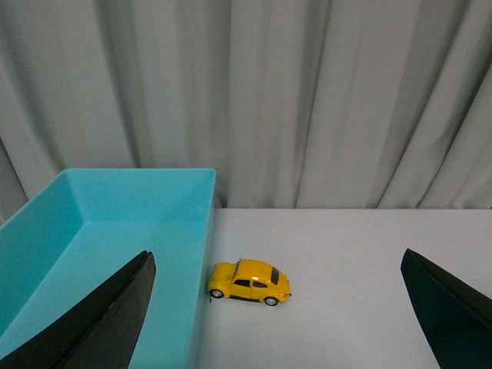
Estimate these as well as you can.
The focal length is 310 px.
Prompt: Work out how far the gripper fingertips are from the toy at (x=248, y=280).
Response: about 29.2cm

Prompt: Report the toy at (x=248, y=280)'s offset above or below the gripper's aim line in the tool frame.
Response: 21.7cm down

